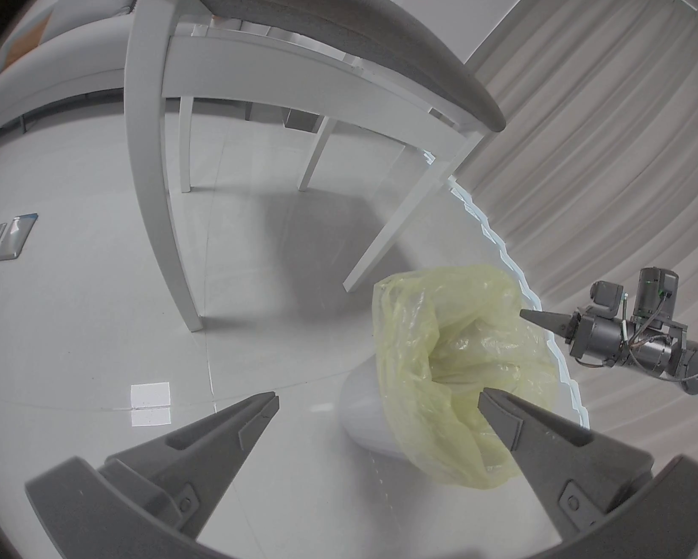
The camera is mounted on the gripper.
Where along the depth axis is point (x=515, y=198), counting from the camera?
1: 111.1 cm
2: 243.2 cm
1
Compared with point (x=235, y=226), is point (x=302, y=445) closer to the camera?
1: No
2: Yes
2
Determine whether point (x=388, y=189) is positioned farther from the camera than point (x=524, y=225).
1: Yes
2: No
2
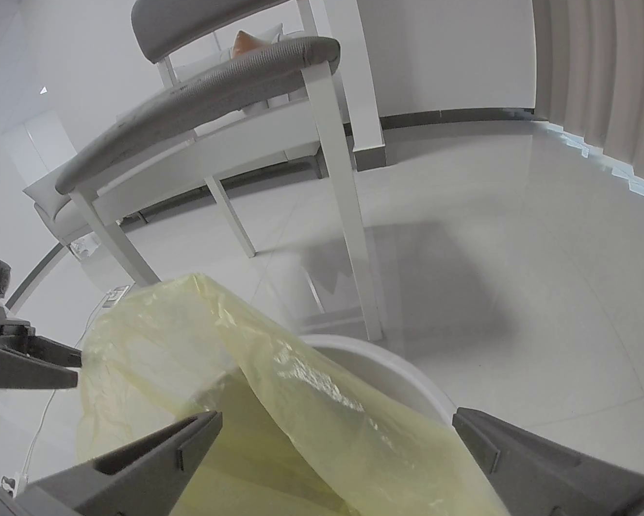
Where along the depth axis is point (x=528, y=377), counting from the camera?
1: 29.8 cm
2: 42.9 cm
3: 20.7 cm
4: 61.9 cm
1
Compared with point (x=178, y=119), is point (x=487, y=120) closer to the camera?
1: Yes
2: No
2
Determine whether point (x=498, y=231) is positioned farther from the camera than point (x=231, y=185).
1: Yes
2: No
2
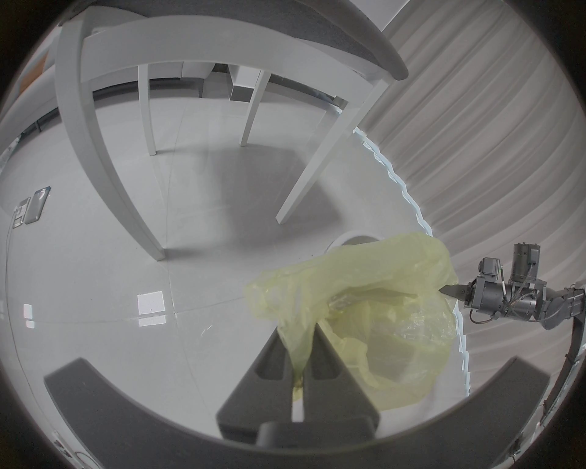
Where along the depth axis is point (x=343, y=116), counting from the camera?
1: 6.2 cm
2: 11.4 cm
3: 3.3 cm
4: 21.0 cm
4
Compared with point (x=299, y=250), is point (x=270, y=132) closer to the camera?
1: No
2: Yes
1
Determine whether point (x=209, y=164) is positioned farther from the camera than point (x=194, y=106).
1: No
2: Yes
1
